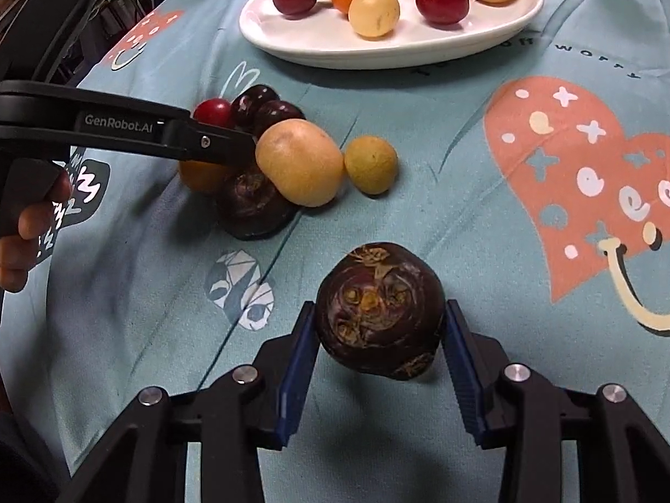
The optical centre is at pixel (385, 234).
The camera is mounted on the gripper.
[request] The camera defines the axes x right, y down, z forward. What's the position of the dark brown mangosteen relative to it in centimetres?
[reply] (-0.1, 2.5, 10.1)
[request] Give the tan pear-melon's coordinates in the camera frame, in centimetres, with axes x right, y down, z forward.
[reply] (-3.6, -2.7, 14.2)
